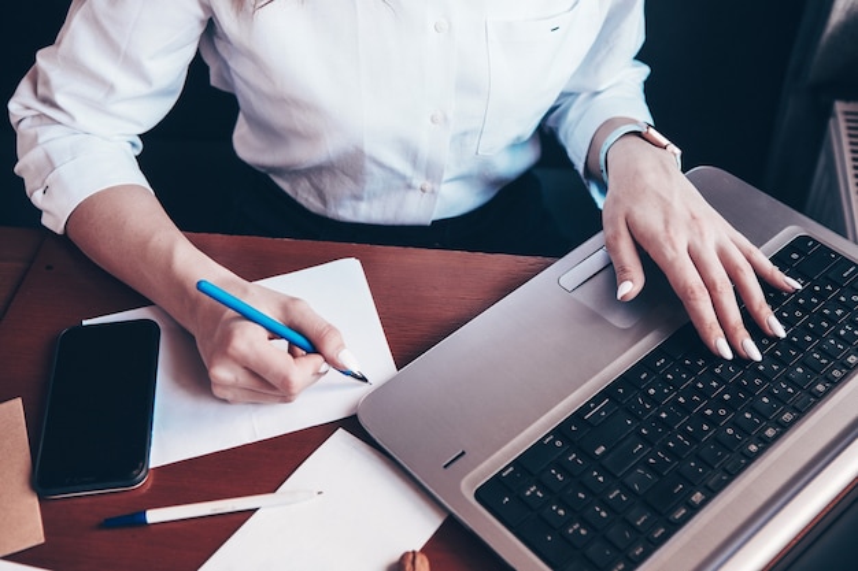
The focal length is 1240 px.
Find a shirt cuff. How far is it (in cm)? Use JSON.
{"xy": [82, 184], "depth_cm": 94.5}
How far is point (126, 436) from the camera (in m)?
0.830
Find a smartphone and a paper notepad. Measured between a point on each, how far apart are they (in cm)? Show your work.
Smartphone: at (99, 410), depth ≈ 84.4 cm
Paper notepad: at (261, 422), depth ≈ 84.9 cm
Gap in the image plane ≈ 10.9 cm
Depth gap = 84.9 - 84.4 = 0.5 cm
Distance = sqrt(gap in the image plane^2 + depth gap^2) = sqrt(10.9^2 + 0.5^2) = 10.9 cm
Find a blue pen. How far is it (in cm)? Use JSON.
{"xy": [265, 321], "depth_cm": 84.2}
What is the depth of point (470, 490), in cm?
79.3
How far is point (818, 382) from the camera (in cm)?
83.2
